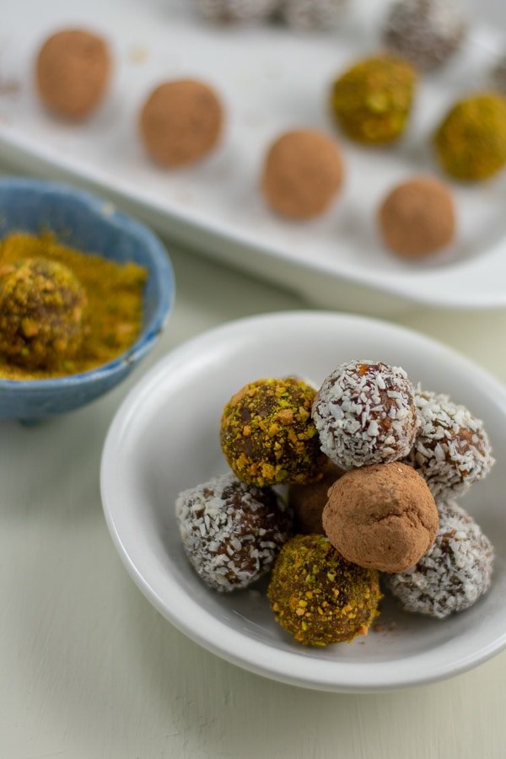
Q1. How far does the camera sit from the energy ball at (231, 530)? Reply in plain English.
A1. 32.8 cm from the camera.

Q2. How far does the camera sit from the stack of balls? Reply in plain English.
A2. 31.5 cm from the camera.

Q3. How far does the camera sit from the surface at (458, 393)? Reply in plain English.
A3. 36.9 cm from the camera.

Q4. How far does the camera sit from the surface at (40, 320)? Reply in plain English.
A4. 36.9 cm from the camera.

Q5. How far does the camera sit from the surface at (206, 395)? Reply in plain English.
A5. 37.4 cm from the camera.

Q6. How far does the camera sit from the surface at (494, 405)? Reply in plain English.
A6. 36.3 cm from the camera.

Q7. Quick check: how far is the surface at (206, 395) from the energy ball at (231, 530)? Reply in plain English.
A7. I'd say 5.9 cm.

